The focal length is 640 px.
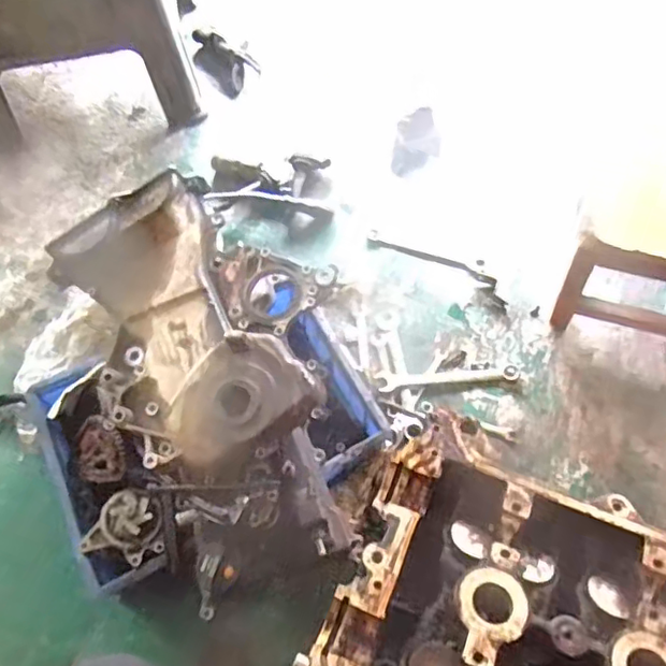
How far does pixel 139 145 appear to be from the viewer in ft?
4.213

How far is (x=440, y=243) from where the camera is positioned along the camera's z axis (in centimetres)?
113.0

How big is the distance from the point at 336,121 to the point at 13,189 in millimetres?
658

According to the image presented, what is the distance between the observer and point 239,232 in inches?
44.77

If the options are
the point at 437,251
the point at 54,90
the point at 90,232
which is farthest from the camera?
the point at 54,90

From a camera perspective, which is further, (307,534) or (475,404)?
(475,404)

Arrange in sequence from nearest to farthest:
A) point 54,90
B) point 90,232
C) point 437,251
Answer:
point 90,232
point 437,251
point 54,90

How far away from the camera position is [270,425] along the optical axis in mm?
760

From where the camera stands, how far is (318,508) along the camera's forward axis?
748mm

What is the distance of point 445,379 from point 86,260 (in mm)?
555

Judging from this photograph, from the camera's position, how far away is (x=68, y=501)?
0.845m

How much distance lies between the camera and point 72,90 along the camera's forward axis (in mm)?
1357

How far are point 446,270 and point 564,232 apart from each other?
0.724ft

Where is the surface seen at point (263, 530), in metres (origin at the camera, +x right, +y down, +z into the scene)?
(-0.082, 0.233, 0.753)

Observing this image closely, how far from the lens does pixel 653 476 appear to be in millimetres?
887

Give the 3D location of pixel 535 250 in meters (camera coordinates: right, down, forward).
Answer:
(0.350, -0.142, 1.101)

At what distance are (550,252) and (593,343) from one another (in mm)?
180

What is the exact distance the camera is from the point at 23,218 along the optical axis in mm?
1198

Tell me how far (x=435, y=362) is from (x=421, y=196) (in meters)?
0.349

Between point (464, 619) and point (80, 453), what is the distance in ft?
2.063

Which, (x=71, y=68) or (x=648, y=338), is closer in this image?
(x=648, y=338)

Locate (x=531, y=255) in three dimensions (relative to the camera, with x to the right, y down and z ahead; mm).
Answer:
(342, -134, 1098)
